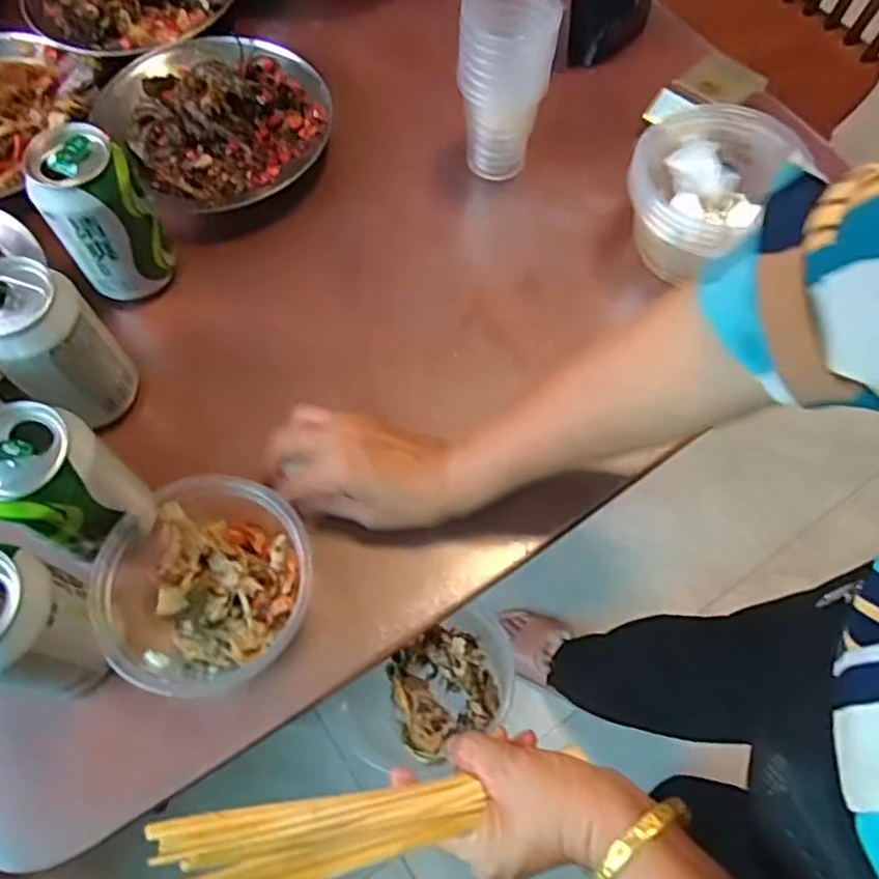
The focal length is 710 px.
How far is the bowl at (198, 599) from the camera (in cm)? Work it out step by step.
Edges: (87, 586), (310, 586)
Real span: about 12.9 cm
Apparent span = 310 - 87 = 223 px
Depth = focal length * real span / apparent span = 710 * 12.9 / 223 = 41.1 cm
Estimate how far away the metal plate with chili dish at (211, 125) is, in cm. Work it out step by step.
Edges: (91, 120), (332, 120)
Real span: about 19.7 cm
Apparent span = 332 - 91 = 241 px
Depth = focal length * real span / apparent span = 710 * 19.7 / 241 = 58.0 cm
